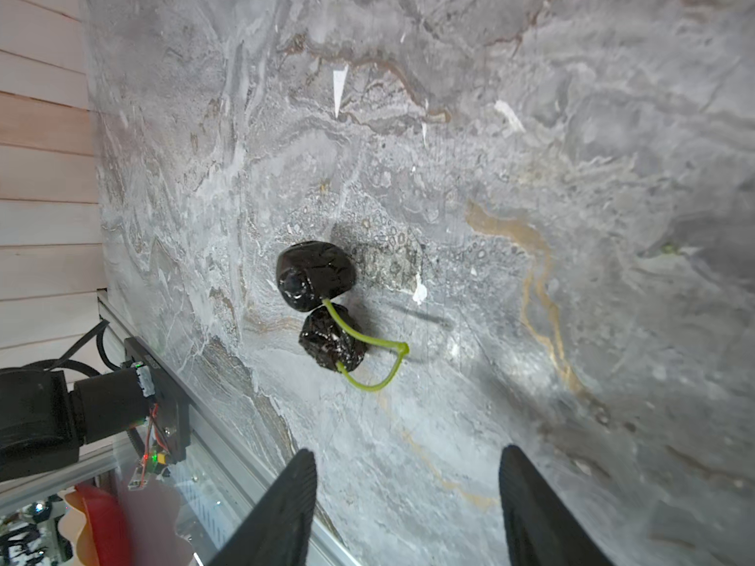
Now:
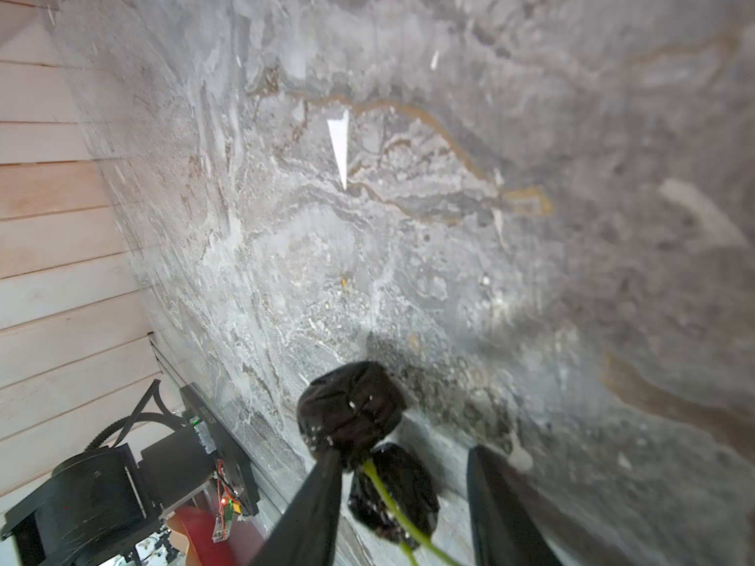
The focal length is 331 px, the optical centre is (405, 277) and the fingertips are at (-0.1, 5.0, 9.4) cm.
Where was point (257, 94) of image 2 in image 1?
[285, 52]
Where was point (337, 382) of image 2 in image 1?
[312, 246]
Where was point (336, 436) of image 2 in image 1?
[311, 276]
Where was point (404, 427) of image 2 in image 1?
[350, 295]
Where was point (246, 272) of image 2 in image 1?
[238, 195]
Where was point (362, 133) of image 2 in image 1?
[354, 79]
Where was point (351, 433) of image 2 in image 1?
[320, 277]
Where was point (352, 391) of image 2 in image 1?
[322, 253]
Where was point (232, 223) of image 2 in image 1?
[237, 153]
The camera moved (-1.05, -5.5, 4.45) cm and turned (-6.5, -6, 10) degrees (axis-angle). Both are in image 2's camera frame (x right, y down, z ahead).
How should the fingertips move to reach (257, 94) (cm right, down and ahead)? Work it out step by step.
In image 1: (285, 52)
Lens distortion: small, but non-square pixels can throw off triangulation
Depth by eye ≈ 11.9 cm
Right of the camera ≈ -5.3 cm
Down from the camera ≈ -6.2 cm
From the fingertips = (right, down, depth) − fingertips = (-5.3, -6.2, 11.9) − (-0.1, 5.0, 9.4) = (-5.2, -11.2, 2.5) cm
Between the fingers? no
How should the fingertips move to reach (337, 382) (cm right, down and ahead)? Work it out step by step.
In image 1: (312, 246)
Lens distortion: small
Corrected for the turn = (312, 246) rotated by (6.5, 6, -10) degrees = (340, 223)
Shift in y = 223 − 382 = -159 px
Pixels from centre = 223 − 277 = -54 px
Depth = (focal length × move down − pixels from centre × move ahead) ÷ shift = (331 × (-5.5) − (-54) × 4.45) ÷ (-159) = (-1820.5 − (-240.3)) ÷ (-159) = -1580.2 ÷ (-159) = 9.9 cm
Right of the camera ≈ -2.0 cm
Down from the camera ≈ 3.0 cm
From the fingertips = (right, down, depth) − fingertips = (-2.0, 3.0, 9.9) − (-0.1, 5.0, 9.4) = (-1.9, -2.0, 0.5) cm
Between the fingers? maybe
